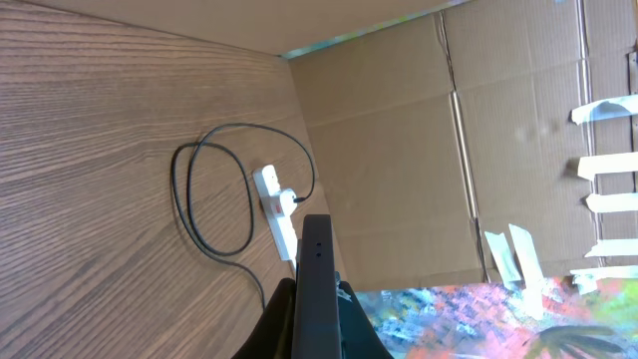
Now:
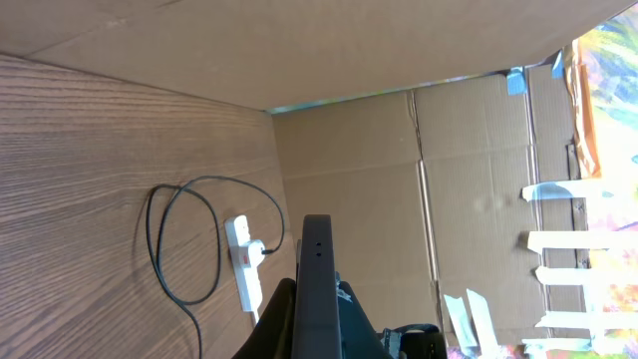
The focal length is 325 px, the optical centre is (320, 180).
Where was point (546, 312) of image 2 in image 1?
[598, 241]
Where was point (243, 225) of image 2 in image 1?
[272, 175]
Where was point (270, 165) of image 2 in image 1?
[292, 113]
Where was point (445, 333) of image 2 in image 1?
[486, 269]
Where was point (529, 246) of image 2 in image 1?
[579, 174]
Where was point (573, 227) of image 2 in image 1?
[632, 148]
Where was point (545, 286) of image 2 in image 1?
[597, 214]
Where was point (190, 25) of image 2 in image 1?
out of view
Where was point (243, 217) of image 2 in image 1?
[271, 167]
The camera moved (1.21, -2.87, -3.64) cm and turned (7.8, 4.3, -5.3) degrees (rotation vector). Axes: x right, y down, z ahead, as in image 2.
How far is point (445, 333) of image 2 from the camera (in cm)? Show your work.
Same point in image 1: (486, 269)
Lens distortion: small
Without the rotation = (486, 269) rotated by (-7.8, -4.3, 5.3) degrees = (453, 329)
Shift in x = 453 − 445 = 8 px, too small to triangulate
Depth ≈ 101.2 cm
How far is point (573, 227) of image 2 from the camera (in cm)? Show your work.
Same point in image 1: (632, 148)
Lens distortion: small
Without the rotation = (632, 148) rotated by (-7.8, -4.3, 5.3) degrees = (588, 219)
Shift in x = 588 − 573 = 15 px
Pixels from centre = 588 − 320 = 268 px
Depth = (focal length × move right − pixels from centre × move ahead) / shift = (325 × 1.21 − 268 × (-3.64)) / 15 = (393.25 − (-975.52)) / 15 = 1368.77 / 15 = 91.3 cm
